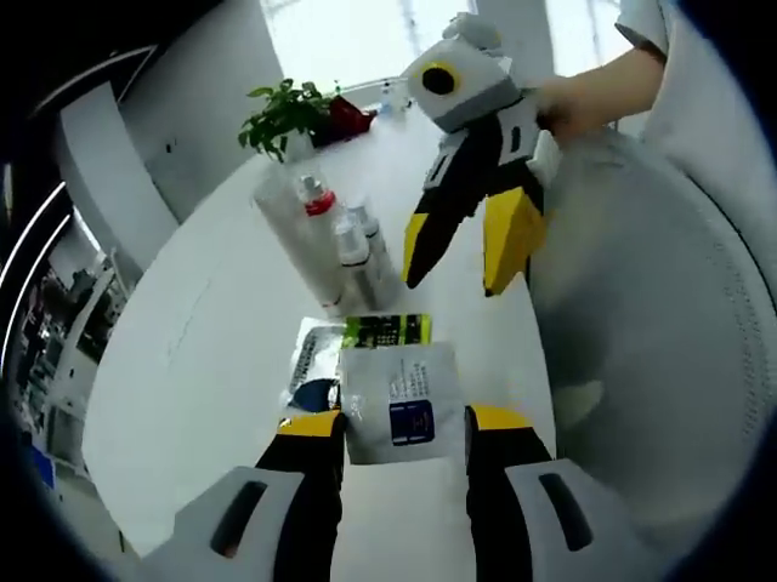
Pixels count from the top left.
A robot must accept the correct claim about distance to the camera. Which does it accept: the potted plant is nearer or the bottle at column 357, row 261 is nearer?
The bottle is nearer
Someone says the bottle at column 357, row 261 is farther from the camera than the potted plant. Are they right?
No
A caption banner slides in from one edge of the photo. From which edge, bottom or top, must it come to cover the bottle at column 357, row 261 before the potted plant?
Bottom
